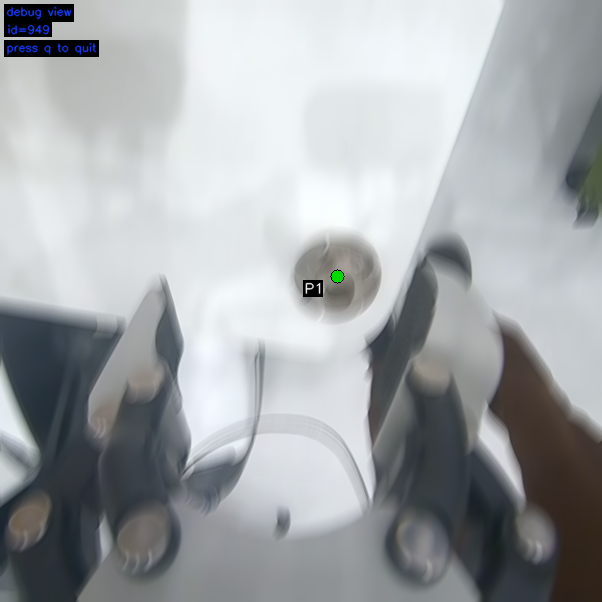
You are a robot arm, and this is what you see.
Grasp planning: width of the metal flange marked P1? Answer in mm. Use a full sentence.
For the metal flange marked P1, the width is 57 mm.
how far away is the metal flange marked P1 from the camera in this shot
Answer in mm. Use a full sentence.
Relative to the camera, the metal flange marked P1 sits at a depth of 223 mm.
